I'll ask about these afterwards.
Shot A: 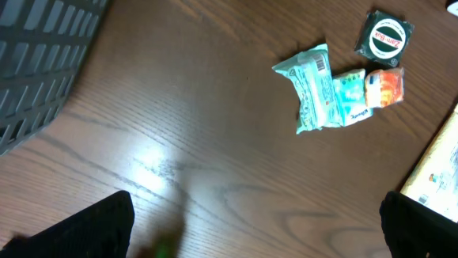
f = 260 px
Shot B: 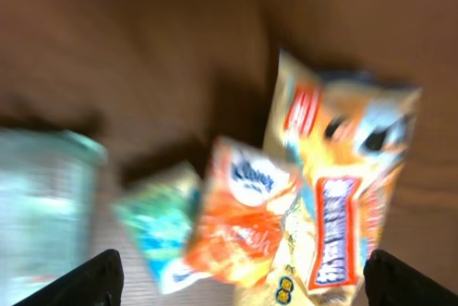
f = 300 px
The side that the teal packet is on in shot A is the right.
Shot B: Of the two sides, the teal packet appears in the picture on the left.
